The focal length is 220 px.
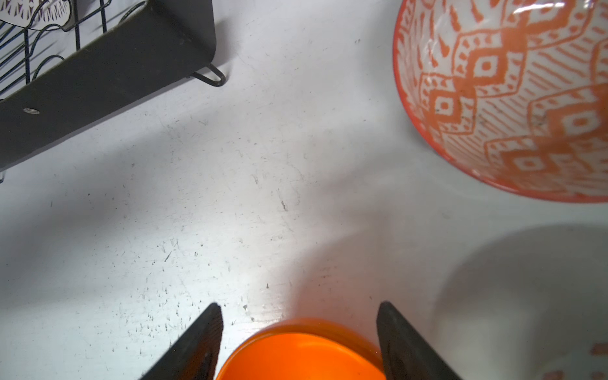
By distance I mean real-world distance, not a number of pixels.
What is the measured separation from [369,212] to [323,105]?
0.079 metres

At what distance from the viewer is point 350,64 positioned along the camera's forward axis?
6.18 inches

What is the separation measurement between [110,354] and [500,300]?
1.072 feet

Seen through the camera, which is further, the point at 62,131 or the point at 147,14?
the point at 62,131

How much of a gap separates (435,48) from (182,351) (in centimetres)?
17.1

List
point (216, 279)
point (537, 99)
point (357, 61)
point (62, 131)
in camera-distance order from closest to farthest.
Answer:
point (537, 99) → point (357, 61) → point (216, 279) → point (62, 131)

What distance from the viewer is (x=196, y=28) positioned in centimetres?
14.4

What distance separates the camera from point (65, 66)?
0.451 feet

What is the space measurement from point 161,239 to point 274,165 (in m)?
0.129

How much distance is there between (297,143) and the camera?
16.6 cm

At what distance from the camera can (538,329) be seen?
11.8 cm

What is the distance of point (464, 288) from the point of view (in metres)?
0.129

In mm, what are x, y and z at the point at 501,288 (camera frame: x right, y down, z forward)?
(110, 51, 124)

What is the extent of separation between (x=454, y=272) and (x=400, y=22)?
0.419ft

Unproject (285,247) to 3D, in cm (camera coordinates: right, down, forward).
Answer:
(-1.4, 4.0, 16.4)

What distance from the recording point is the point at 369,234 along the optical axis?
14.7cm

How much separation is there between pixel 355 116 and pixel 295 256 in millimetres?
103

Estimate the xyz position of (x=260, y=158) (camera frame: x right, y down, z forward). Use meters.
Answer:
(-0.035, -0.023, 0.174)

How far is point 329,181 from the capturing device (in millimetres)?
157

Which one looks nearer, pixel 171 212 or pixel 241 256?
pixel 241 256

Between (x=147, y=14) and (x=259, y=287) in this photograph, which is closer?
(x=147, y=14)

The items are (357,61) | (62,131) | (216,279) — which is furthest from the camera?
(62,131)

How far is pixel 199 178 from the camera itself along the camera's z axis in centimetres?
19.1
